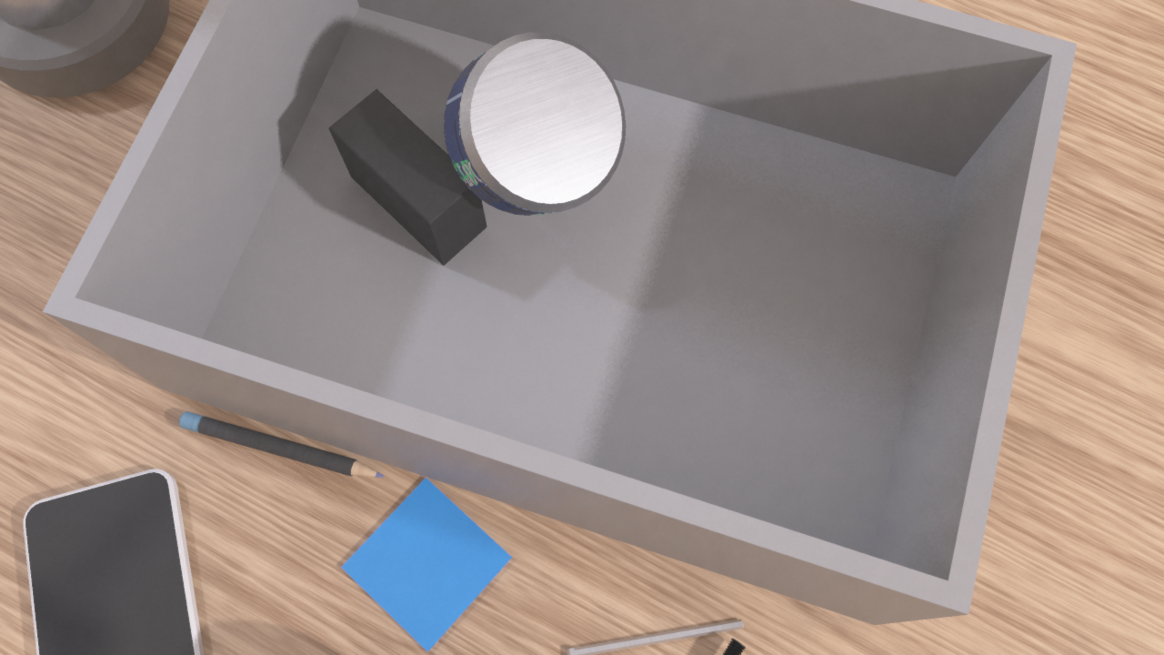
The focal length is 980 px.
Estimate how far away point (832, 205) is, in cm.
54.2
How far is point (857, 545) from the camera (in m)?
0.483
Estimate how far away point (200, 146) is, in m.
0.456
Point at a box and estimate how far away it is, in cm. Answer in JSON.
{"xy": [408, 176], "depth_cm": 48.5}
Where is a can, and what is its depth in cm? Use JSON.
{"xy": [535, 125], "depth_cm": 45.8}
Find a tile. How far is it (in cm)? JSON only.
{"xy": [426, 563], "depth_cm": 47.9}
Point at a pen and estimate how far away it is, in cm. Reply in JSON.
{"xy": [275, 445], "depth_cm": 49.1}
